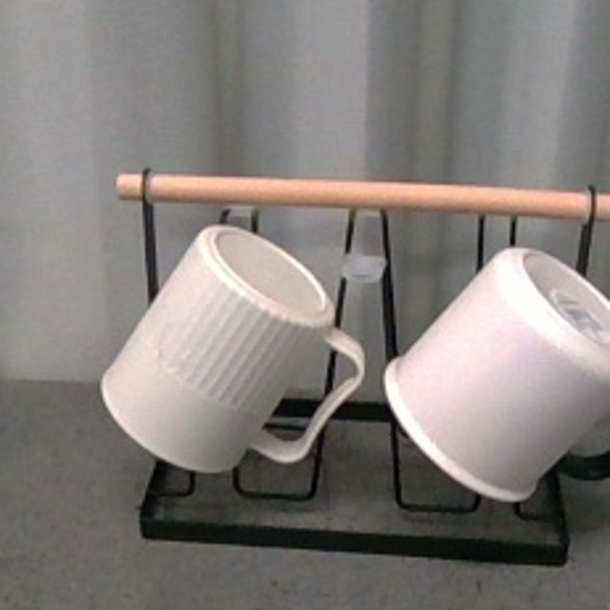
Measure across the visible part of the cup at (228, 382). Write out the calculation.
True size: about 11.4 cm
Endpoints: (172, 464), (306, 270)
Size in the image = sqrt((306 - 172)^2 + (464 - 270)^2) = 236 px
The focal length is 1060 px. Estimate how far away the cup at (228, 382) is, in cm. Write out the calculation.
Distance from the camera = focal length * true size / size in the image = 1060 * 11.4 / 236 = 51.2 cm
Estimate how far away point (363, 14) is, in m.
0.58
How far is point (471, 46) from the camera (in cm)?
62.6
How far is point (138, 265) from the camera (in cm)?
57.8
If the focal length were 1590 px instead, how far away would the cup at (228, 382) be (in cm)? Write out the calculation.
Distance from the camera = focal length * true size / size in the image = 1590 * 11.4 / 236 = 76.8 cm
